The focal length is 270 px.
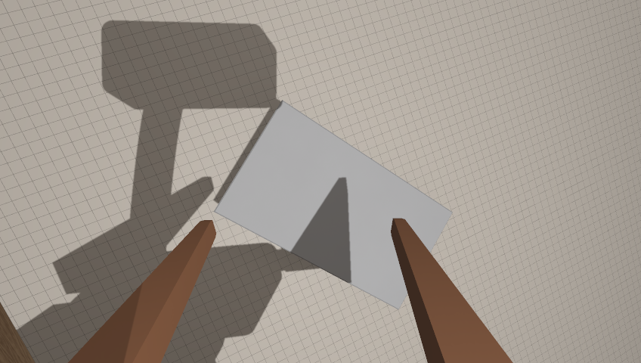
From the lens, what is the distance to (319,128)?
19.3 centimetres

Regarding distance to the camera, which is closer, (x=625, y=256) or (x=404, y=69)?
(x=404, y=69)

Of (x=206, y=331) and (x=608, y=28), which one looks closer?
(x=206, y=331)

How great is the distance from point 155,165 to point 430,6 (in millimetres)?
260

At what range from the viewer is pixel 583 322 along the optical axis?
0.965 ft

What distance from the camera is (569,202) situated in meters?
0.281

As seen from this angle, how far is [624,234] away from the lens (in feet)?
0.983

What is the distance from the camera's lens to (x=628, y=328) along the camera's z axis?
0.309 m

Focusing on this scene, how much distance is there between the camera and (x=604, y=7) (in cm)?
27.6

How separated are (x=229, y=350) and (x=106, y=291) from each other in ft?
0.330

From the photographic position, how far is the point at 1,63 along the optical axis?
17.8 cm

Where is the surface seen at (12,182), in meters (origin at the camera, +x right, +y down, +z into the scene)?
(-0.205, 0.001, 0.183)

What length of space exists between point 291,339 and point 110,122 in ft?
0.707

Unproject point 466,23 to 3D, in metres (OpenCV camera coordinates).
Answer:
(0.131, -0.142, 0.246)

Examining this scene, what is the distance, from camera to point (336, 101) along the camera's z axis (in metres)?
0.225

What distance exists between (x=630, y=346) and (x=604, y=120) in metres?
0.258

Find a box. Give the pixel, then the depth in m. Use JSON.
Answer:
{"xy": [329, 204], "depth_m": 0.197}
